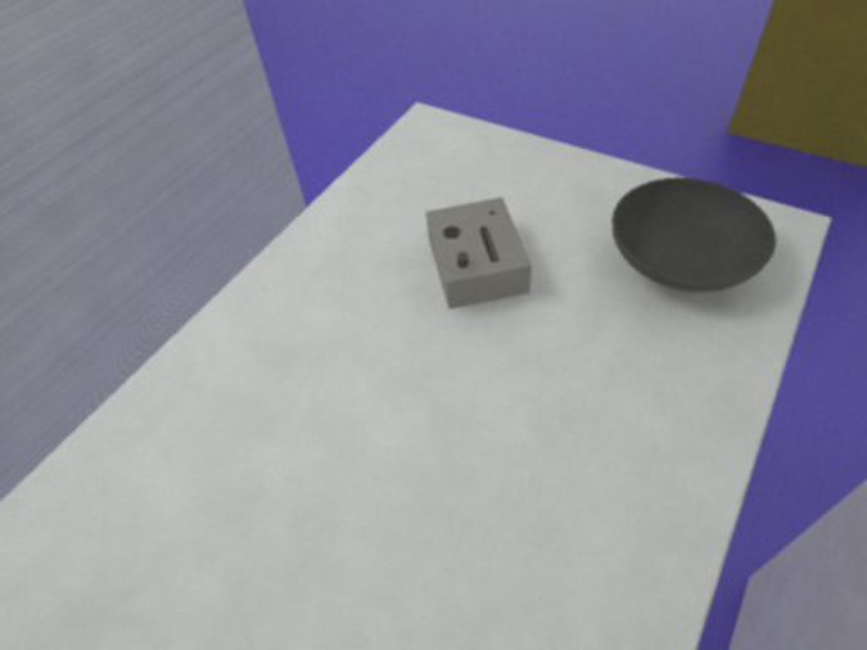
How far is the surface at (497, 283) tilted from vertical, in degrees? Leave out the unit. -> 0
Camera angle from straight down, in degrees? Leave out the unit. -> 38
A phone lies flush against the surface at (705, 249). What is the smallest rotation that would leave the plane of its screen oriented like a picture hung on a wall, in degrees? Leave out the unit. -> 90
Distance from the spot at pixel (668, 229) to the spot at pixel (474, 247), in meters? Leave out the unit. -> 0.21
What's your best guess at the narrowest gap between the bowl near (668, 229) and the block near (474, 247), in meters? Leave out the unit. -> 0.09
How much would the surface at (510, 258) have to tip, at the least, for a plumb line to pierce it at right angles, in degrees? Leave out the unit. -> 0
